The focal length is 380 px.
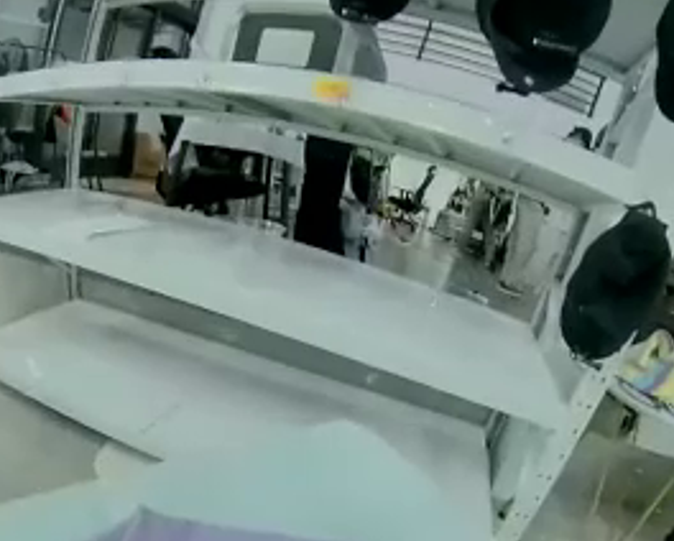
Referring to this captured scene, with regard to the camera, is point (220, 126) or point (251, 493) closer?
point (251, 493)

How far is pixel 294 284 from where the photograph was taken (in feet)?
3.027

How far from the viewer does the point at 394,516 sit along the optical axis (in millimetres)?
250

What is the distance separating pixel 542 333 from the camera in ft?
3.263

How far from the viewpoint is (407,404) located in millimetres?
1306

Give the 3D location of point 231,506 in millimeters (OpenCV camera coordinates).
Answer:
(-86, 162, 247)

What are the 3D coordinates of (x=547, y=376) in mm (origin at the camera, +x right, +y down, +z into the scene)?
(460, 215, 738)

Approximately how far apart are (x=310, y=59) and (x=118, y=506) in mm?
861

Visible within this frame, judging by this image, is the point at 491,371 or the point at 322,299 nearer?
the point at 491,371

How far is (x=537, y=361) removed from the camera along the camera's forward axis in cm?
81.0

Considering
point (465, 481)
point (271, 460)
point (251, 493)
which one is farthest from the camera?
point (465, 481)

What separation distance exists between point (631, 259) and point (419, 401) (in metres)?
1.020

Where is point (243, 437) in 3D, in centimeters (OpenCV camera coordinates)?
(-27.7, 44.3, 101.9)

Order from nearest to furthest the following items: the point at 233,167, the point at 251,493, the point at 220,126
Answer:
the point at 251,493 < the point at 220,126 < the point at 233,167

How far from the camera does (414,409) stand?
1283 mm

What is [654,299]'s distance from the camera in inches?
17.71

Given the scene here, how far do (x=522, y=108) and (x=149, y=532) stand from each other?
640.1 centimetres

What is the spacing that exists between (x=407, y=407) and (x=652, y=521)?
46.72 inches

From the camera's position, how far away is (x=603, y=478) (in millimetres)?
1098

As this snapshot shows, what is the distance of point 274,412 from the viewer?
1.156m

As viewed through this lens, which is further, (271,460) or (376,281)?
(376,281)

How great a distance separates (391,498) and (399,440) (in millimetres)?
910

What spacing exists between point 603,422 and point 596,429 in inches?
2.41
